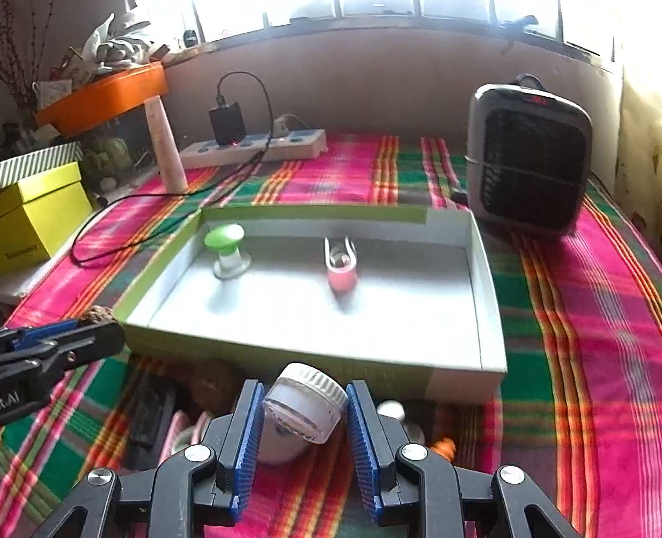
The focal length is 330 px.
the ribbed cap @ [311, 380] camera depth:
10.5 centimetres
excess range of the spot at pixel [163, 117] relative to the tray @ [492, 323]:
19.5 centimetres
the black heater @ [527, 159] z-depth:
23.4 centimetres
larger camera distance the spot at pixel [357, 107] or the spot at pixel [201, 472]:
the spot at pixel [357, 107]
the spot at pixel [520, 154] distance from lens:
23.5 centimetres
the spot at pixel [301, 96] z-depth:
56.0 centimetres
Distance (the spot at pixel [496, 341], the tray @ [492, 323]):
1.8 centimetres
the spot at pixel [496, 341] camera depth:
15.1 centimetres
